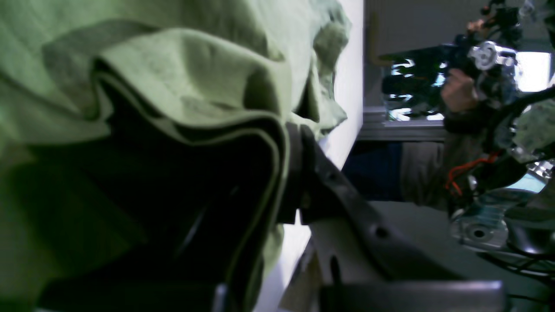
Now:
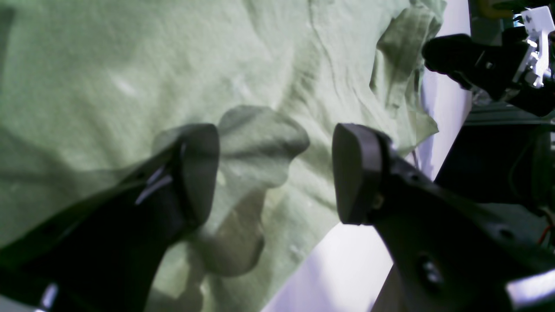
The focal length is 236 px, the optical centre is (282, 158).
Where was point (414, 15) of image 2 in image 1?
[334, 28]
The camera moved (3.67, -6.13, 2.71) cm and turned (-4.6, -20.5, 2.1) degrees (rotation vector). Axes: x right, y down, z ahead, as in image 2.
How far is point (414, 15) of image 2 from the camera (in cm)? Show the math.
Same point in image 1: (334, 28)
Lens distortion: small
Corrected for the turn = (334, 28) rotated by (4.6, 20.5, -2.1) degrees = (434, -27)
Shift in y = -27 - 15 = -42 px
Pixels from centre = -27 - 158 = -185 px
Depth = (focal length · move down - pixels from centre · move ahead) / shift = (236 · (-6.13) - (-185) · 2.71) / (-42) = (-1446.68 - (-501.35)) / (-42) = -945.33 / (-42) = 22.5 cm
